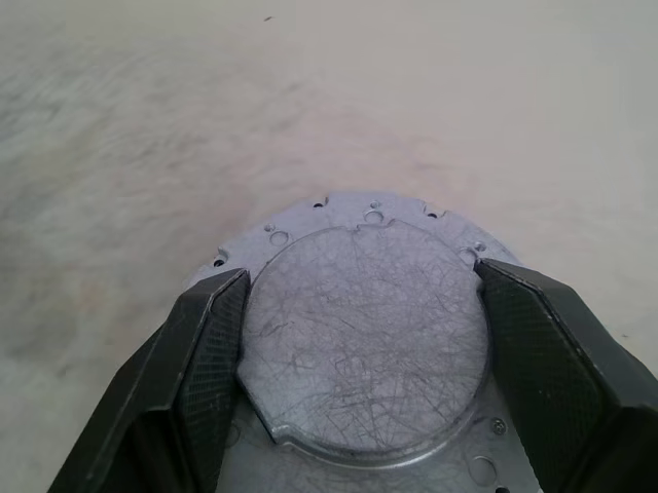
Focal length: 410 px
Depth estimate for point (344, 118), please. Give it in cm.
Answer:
18.0cm
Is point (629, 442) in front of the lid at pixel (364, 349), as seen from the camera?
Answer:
yes
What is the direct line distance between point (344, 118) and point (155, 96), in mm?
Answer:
96mm
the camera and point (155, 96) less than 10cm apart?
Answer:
no
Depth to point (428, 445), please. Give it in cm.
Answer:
7.7cm
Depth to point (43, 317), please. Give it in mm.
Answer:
125mm
